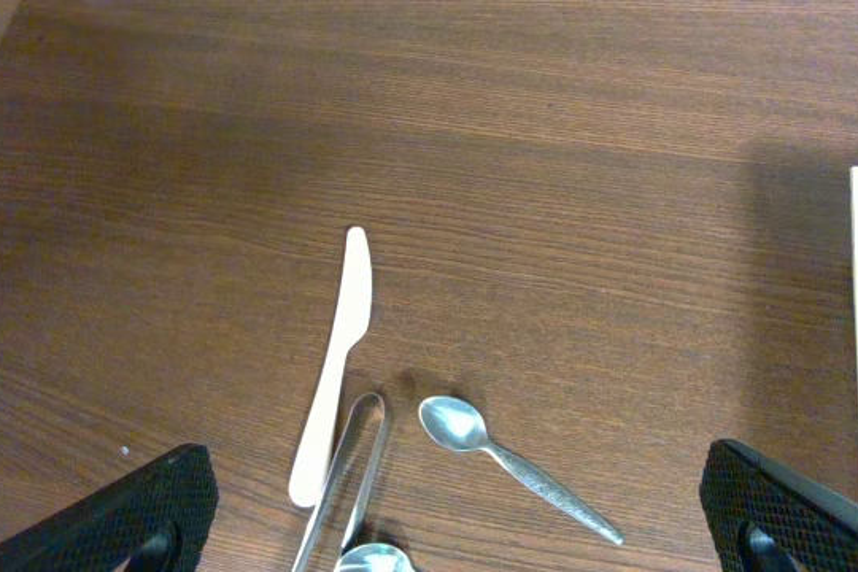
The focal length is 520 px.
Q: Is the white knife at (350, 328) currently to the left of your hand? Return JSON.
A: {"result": true}
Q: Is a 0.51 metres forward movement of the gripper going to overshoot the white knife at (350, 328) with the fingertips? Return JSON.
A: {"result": true}
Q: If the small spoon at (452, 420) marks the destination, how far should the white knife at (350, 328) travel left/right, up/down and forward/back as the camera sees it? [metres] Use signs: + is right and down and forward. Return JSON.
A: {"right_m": 0.067, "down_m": 0.052, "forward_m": -0.029}
